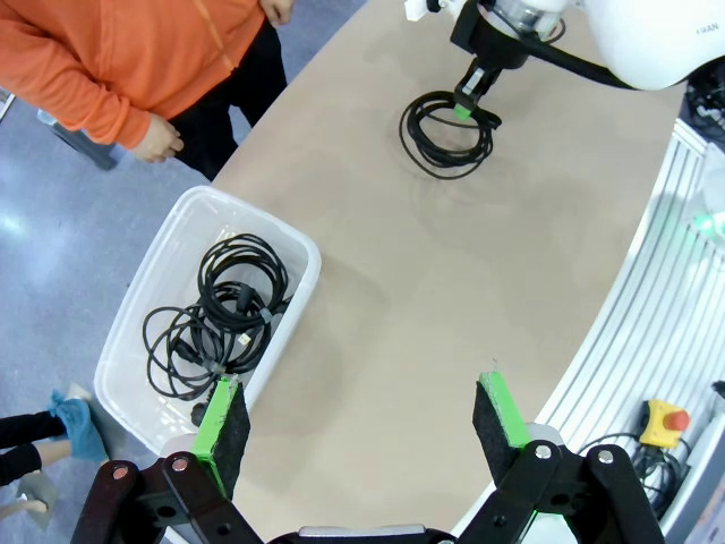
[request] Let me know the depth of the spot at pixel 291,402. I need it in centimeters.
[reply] 55.1 cm.
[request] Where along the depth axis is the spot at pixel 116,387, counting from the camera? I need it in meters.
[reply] 0.489 m.
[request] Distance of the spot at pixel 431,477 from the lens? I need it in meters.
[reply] 0.515 m.
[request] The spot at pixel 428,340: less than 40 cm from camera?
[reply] Nope.
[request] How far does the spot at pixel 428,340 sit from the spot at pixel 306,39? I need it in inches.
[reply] 66.4 in.
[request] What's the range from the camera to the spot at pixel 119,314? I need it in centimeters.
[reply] 48.1 cm.
